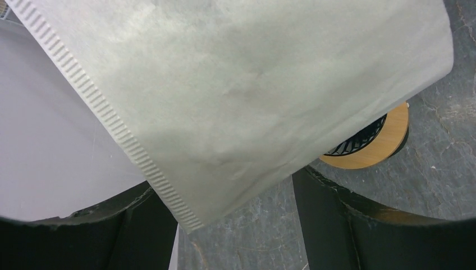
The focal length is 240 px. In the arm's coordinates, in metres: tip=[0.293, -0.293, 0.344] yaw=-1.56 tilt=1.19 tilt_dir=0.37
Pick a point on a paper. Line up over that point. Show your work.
Paper: pixel (227, 86)
Where the gripper would land: (373, 172)
Offset right in the picture ≈ 0.050 m (measured parallel to the ground, though from here the point appears left of the landing spot)
Offset up in the picture ≈ 0.019 m
Picture right, in the arm's axes = (cos(yaw), sin(yaw)) = (cos(-1.56), sin(-1.56)) = (0.011, -1.000)
Picture up, in the arm's axes = (-sin(yaw), cos(yaw)) = (1.000, 0.011)
Move = offset right · picture right + offset up · picture up = 0.050 · (0.011, -1.000) + 0.019 · (1.000, 0.011) = (0.020, -0.050) m
Target = tip + move = (0.293, -0.293) + (0.020, -0.050) = (0.313, -0.343) m
Distance to move = √(0.020² + (-0.050)²) = 0.054 m
Already lined up (within 0.02 m)? 0.054 ≥ 0.02, so no
